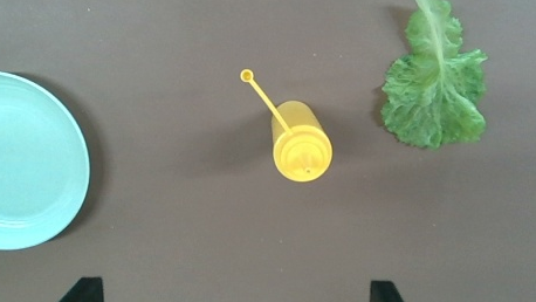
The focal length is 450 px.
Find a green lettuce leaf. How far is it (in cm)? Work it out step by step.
Position in the image: (433, 88)
Edges: (390, 69), (483, 70)
Span in the image = sqrt((483 - 390)^2 + (70 - 69)^2) = 93 px
True span ≈ 10.0 cm
Depth = focal length * true span / span in the image = 450 * 10.0 / 93 = 48.4 cm
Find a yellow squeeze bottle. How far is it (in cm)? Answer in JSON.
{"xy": [303, 150], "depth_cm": 35.5}
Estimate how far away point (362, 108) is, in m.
0.499
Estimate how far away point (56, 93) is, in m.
0.492
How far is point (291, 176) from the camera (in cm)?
36.2
